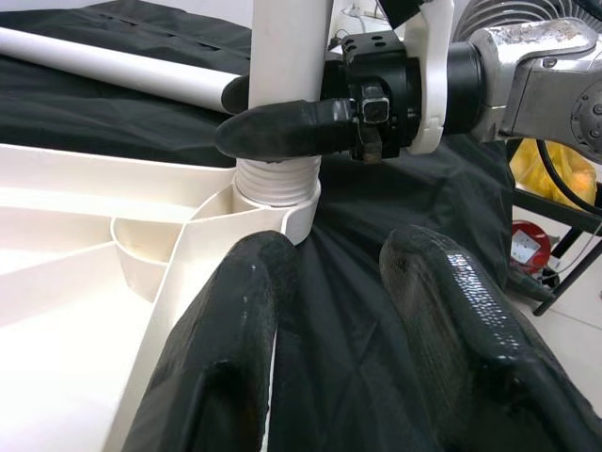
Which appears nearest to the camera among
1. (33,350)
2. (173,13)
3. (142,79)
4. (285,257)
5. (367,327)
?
(285,257)

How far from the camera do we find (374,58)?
0.632ft

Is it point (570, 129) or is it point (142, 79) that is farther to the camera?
point (142, 79)

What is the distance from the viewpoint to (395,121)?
197mm

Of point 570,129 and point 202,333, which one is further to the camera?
point 570,129

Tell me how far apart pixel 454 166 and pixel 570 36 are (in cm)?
15.9

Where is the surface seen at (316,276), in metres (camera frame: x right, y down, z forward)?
(0.005, 0.035, 0.239)

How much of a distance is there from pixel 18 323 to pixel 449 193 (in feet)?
1.01

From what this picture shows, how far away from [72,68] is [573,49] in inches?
15.55

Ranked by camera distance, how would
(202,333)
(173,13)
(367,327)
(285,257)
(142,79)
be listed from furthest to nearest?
(173,13) → (142,79) → (367,327) → (285,257) → (202,333)

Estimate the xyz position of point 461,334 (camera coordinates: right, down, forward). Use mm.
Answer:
(24, 18, 60)

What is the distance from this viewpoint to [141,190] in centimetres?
25.2

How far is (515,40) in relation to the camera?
20.0 centimetres

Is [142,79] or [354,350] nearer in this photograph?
[354,350]

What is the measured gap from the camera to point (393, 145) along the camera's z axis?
209 mm

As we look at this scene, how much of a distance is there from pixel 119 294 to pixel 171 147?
0.15 m

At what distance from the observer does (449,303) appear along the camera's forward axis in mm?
65

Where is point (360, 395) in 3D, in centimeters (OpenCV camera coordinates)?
(2.6, 8.7, 18.8)

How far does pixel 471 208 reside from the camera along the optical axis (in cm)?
32.1

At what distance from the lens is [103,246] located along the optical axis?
0.19 metres

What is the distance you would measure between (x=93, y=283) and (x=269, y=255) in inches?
5.93

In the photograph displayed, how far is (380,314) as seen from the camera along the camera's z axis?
22.5 centimetres
